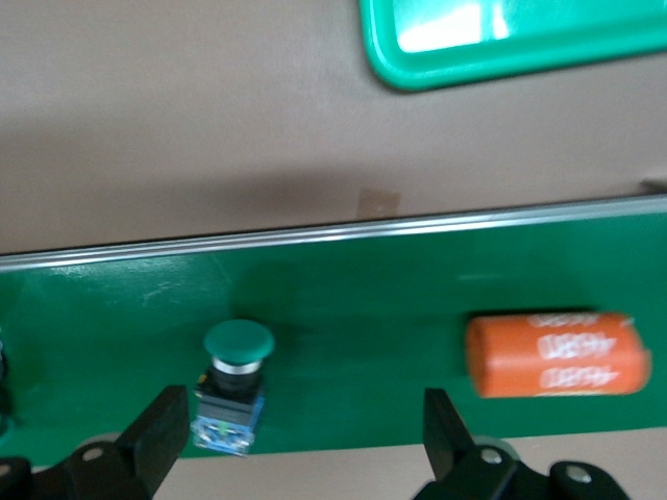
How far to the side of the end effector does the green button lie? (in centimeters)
Left 4.6 cm.

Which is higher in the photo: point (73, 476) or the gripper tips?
The gripper tips.

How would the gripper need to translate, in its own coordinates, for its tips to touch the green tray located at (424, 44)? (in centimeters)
Right 6.8 cm / up 17.9 cm / forward 11.0 cm.

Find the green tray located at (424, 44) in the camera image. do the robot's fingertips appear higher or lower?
Lower.

